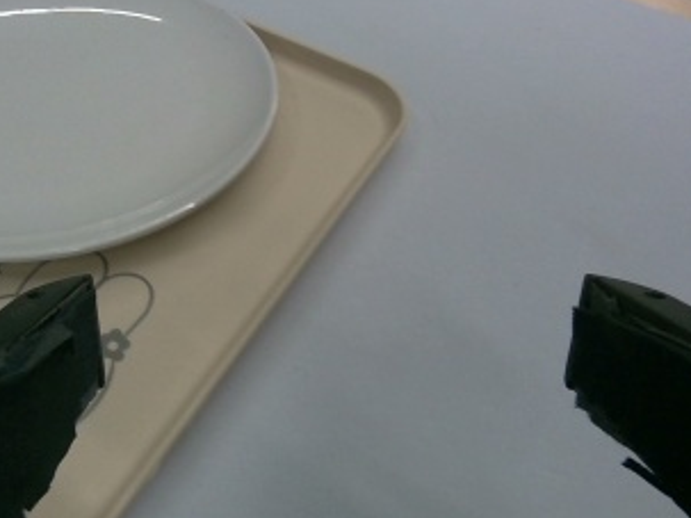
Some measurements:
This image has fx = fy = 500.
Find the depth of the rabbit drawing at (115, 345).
0.165m.

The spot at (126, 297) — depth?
0.177m.

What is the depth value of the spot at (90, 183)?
0.205m.

